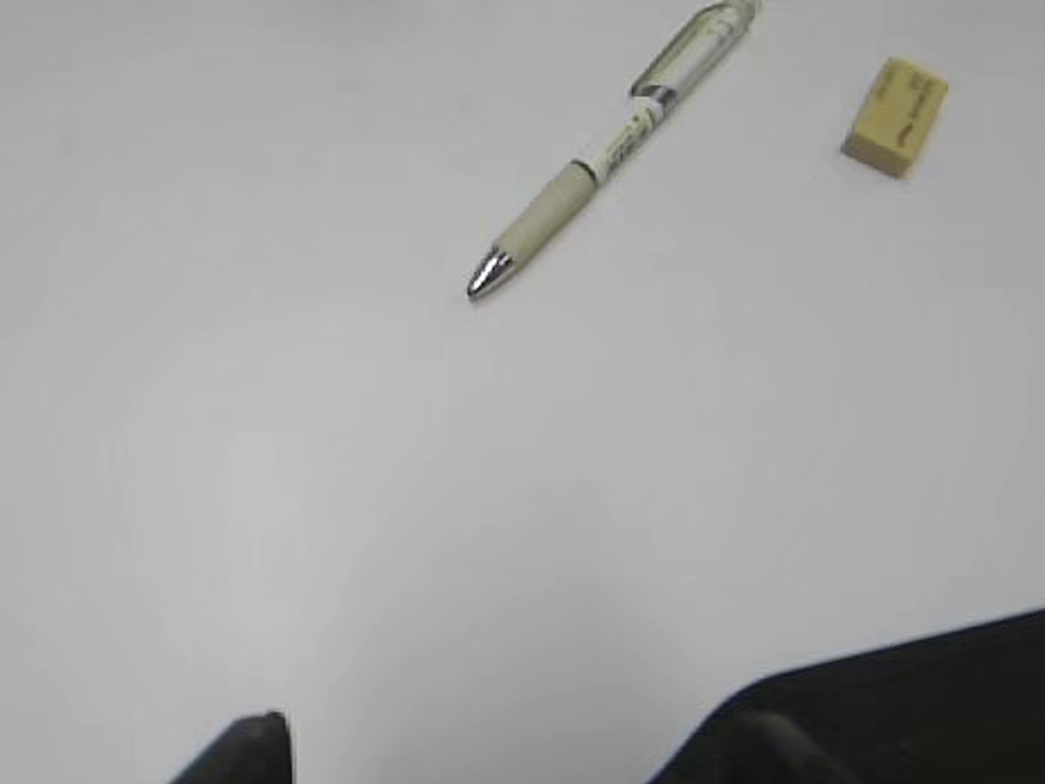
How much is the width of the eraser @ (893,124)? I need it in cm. About 2.1 centimeters
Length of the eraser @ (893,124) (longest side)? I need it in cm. About 3.4 centimeters
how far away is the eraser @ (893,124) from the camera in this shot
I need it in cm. About 34.6 centimeters
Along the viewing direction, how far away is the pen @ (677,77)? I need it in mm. About 351 millimeters
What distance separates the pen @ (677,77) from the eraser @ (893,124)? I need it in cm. About 6.8 centimeters
